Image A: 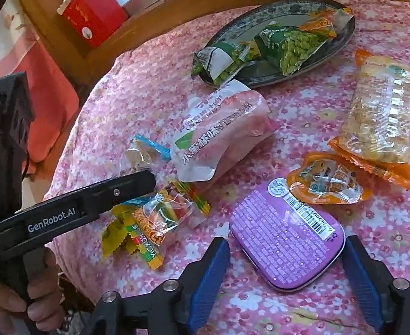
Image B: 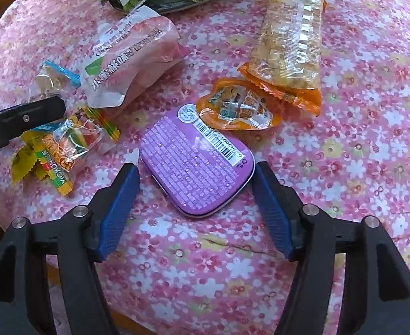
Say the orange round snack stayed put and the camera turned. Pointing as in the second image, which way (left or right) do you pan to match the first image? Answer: left
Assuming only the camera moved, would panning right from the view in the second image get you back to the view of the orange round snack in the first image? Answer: no
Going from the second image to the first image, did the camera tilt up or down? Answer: up
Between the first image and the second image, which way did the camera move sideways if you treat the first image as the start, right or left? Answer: right
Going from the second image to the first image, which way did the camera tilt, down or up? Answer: up
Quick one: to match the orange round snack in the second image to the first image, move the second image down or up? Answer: down
